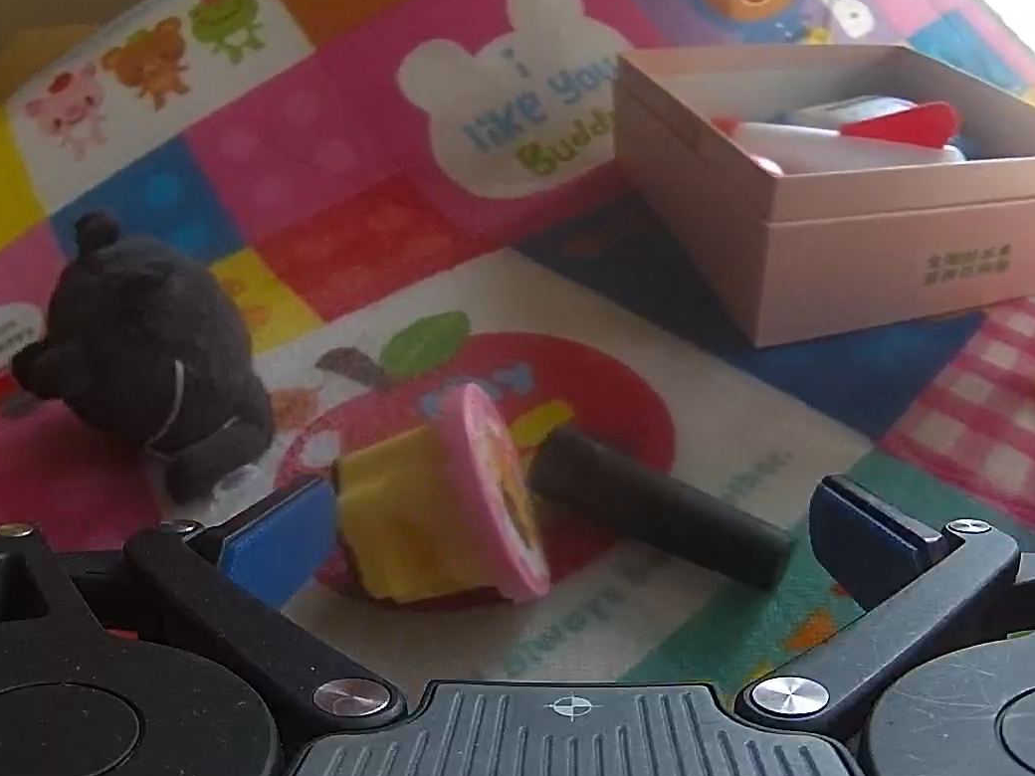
After rotating the image a quarter turn to the left, would the dark plush bear at (155, 356) sit above or below the black cylinder at (658, 520)?
=> Below
Tap the dark plush bear at (155, 356) on its right side, camera view. Does the dark plush bear at (155, 356) end up farther or closer, relative to the black cylinder at (658, 520)?
=> Farther
